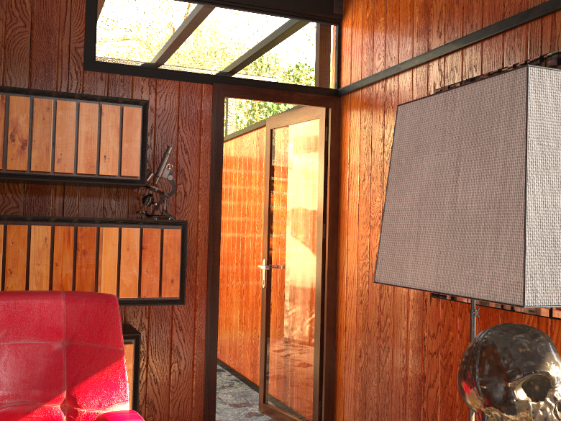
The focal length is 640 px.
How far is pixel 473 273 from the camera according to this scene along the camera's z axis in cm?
78

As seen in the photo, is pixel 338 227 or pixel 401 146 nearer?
pixel 401 146

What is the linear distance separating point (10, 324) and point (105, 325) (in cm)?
30

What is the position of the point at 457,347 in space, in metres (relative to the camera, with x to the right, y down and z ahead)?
(0.71, 0.55, 2.58)

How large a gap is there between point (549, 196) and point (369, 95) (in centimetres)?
264

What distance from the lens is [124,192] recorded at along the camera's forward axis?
3133mm

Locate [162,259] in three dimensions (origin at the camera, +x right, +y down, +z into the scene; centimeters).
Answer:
(-53, 22, 288)

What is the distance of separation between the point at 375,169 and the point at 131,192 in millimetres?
1226

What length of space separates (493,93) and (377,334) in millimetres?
2485

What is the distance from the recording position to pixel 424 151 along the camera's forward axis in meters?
0.91

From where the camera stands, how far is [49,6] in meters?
3.01

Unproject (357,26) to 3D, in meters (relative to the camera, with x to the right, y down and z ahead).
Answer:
(0.42, -0.99, 3.44)

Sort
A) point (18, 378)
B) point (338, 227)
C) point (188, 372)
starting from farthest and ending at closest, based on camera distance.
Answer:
point (338, 227) > point (188, 372) > point (18, 378)

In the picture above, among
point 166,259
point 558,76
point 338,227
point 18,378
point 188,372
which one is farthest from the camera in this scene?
point 338,227

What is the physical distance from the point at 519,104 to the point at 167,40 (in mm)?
2755

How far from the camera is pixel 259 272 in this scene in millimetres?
4698

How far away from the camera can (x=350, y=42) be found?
11.5 feet

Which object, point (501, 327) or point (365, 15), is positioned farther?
point (365, 15)

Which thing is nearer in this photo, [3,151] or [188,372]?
[3,151]

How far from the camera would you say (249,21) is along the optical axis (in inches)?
135

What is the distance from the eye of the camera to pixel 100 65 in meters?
3.11

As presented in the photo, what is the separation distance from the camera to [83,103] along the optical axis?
2.76m

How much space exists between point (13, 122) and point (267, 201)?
183 centimetres
